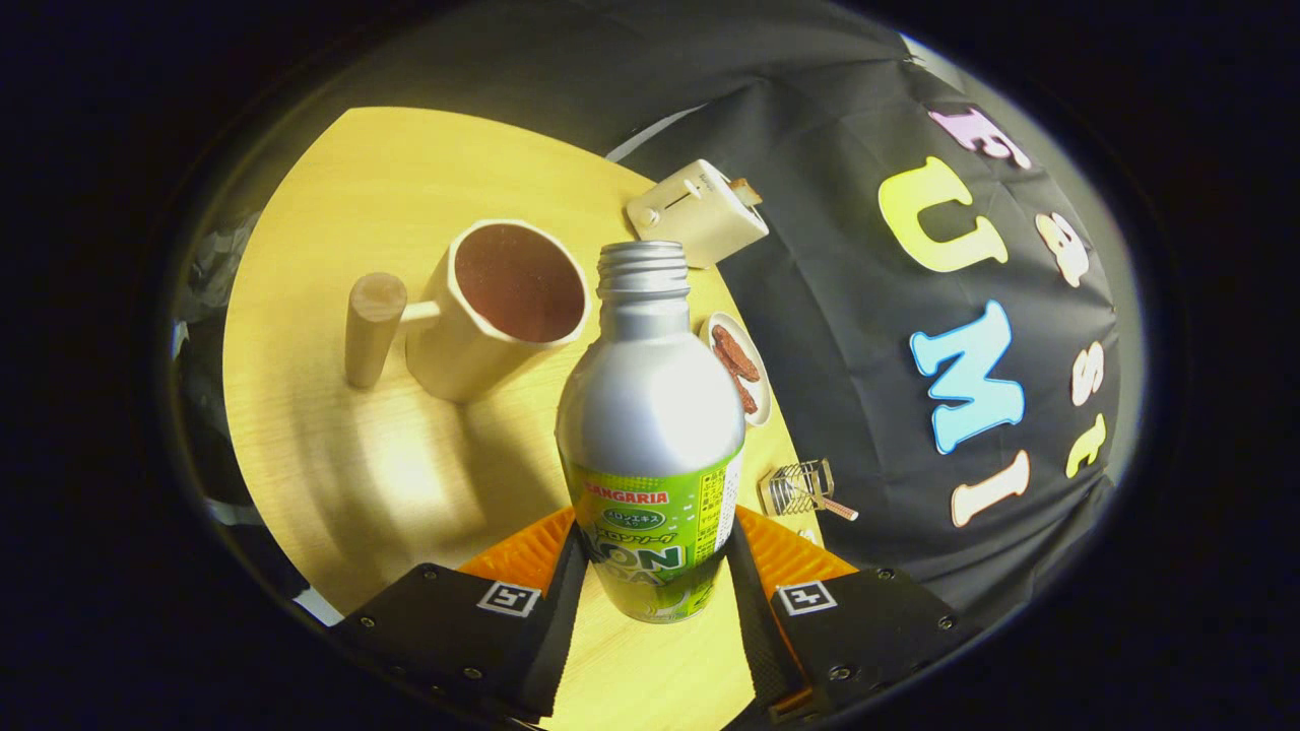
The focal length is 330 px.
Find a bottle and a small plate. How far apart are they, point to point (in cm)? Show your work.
Bottle: at (652, 414), depth ≈ 8.5 cm
Small plate: at (719, 318), depth ≈ 55.2 cm
Difference in the image plane ≈ 16.8 cm
Depth difference = 55.2 − 8.5 = 46.7 cm
Distance = √(difference in the image plane² + depth difference²) = √(16.8² + 46.7²) = 49.6 cm
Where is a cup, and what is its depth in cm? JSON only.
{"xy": [503, 338], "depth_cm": 15.0}
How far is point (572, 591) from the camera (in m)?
0.091
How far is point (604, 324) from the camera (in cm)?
9.6
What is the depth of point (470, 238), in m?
0.154
